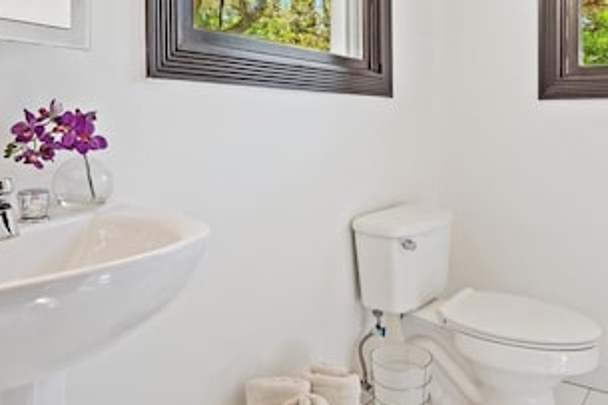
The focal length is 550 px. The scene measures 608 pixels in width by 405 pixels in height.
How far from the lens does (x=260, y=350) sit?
153 centimetres

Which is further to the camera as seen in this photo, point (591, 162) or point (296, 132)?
point (591, 162)

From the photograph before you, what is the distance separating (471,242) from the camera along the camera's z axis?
2.27m

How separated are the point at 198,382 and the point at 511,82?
1.56 metres

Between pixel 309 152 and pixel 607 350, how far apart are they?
1335 millimetres

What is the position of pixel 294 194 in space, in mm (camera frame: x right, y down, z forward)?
(-24, -29, 1584)

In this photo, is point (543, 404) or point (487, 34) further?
point (487, 34)

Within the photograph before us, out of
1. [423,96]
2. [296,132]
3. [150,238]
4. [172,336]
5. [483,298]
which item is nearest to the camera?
[150,238]

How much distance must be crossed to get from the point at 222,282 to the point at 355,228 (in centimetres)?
55

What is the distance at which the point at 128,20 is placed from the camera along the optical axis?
113cm

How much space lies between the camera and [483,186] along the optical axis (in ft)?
7.26

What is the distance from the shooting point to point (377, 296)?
1.81 meters

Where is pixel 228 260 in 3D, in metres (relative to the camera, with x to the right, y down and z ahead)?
(-0.18, 0.14, 1.40)

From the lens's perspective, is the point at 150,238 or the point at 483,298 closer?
the point at 150,238

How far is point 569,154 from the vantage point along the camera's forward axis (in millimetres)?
1994

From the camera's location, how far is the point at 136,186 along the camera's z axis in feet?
3.81

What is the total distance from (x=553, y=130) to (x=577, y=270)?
0.53m

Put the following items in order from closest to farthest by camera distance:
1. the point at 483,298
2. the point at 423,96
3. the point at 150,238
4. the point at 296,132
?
the point at 150,238
the point at 296,132
the point at 483,298
the point at 423,96

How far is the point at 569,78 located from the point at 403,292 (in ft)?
3.33

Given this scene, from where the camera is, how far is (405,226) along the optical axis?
1.76 metres

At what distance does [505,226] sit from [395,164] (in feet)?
1.76

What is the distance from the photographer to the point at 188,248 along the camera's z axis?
759mm

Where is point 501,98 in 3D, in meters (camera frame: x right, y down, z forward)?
(0.79, -0.42, 2.12)
